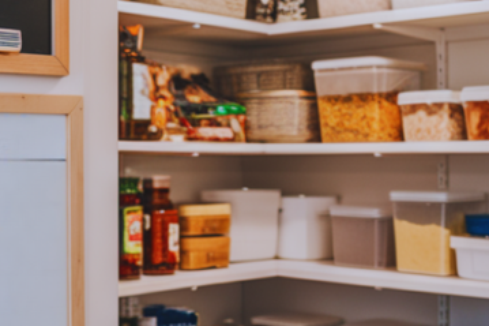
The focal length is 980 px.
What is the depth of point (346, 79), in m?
2.432
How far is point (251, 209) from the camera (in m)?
2.536
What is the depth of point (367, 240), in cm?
244.9
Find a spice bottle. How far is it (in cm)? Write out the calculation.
Position in the image: (130, 229)
Opposite edges: (130, 178), (131, 278)
Size in the image = sqrt((131 - 130)^2 + (278 - 178)^2) = 100 px
True size: about 22.3 cm
Depth = focal length * true size / size in the image = 980 * 22.3 / 100 = 218.5 cm
